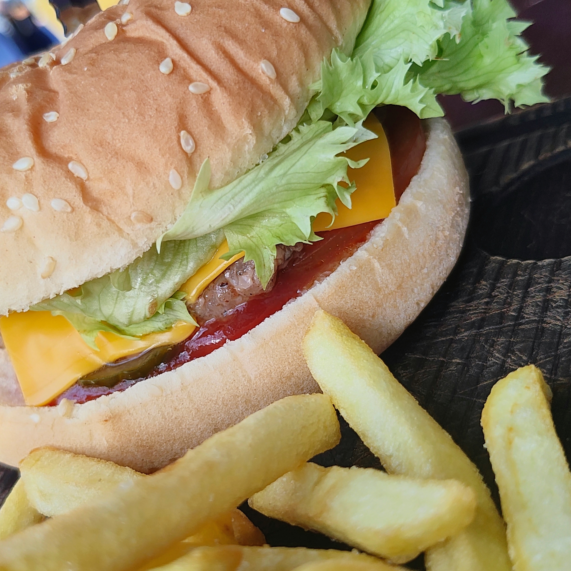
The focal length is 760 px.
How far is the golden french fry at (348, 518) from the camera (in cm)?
10.0
